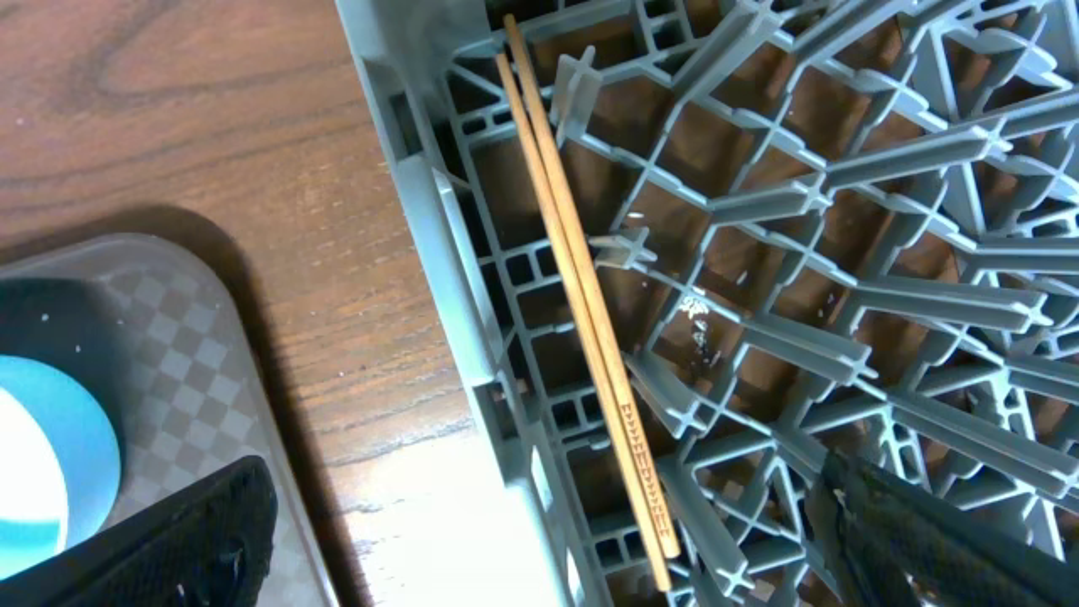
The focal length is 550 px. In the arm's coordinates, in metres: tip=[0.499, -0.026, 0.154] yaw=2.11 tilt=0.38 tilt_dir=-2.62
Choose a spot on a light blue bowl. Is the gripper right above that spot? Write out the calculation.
Light blue bowl: at (58, 437)
Going straight down, the gripper lands at: (534, 364)
Gap right in the picture ≈ -0.190 m
Gap up in the picture ≈ -0.026 m
Picture right, in the arm's axes = (cos(yaw), sin(yaw)) = (cos(2.11), sin(2.11)) = (-0.513, 0.858)
Picture up, in the arm's axes = (-sin(yaw), cos(yaw)) = (-0.858, -0.513)
Move = gap right × picture right + gap up × picture up = -0.190 × (-0.513, 0.858) + (-0.026) × (-0.858, -0.513) = (0.120, -0.150) m
Target = tip + move = (0.499, -0.026) + (0.120, -0.150) = (0.619, -0.176) m
Length of the move = √(0.120² + (-0.150)²) = 0.192 m
Lined up (within 0.02 m)? 0.192 ≥ 0.02, so no
